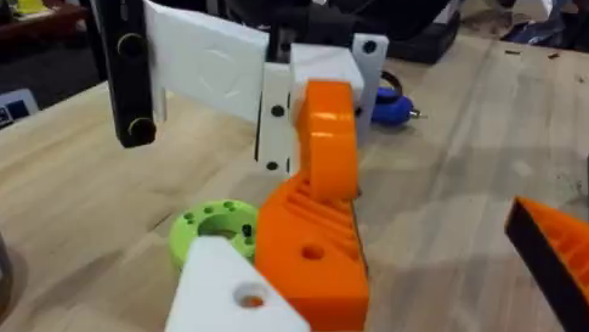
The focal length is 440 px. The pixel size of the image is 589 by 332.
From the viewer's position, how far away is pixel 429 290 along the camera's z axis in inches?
14.25

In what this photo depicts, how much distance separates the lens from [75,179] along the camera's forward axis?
506 millimetres

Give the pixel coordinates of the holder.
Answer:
(187, 231)

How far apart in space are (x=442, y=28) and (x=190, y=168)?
1.666 ft

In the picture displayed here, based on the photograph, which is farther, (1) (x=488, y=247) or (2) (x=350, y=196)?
(1) (x=488, y=247)

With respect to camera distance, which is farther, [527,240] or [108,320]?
[108,320]

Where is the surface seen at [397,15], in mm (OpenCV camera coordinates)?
(74, -108, 321)

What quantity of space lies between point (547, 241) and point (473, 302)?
20.9 cm

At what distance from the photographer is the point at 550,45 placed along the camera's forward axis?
57.34 inches

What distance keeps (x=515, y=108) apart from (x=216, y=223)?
467 millimetres

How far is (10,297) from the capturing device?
36.5cm

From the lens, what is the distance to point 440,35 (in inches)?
29.65

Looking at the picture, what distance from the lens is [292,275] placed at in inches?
5.52

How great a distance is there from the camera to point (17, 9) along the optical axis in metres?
1.480

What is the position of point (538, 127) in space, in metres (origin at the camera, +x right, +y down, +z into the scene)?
(0.327, -0.052, 0.587)

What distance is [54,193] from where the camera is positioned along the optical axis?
483mm

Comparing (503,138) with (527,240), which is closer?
(527,240)

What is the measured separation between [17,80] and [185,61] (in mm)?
3423

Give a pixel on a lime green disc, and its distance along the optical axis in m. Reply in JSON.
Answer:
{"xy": [213, 228], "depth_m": 0.414}
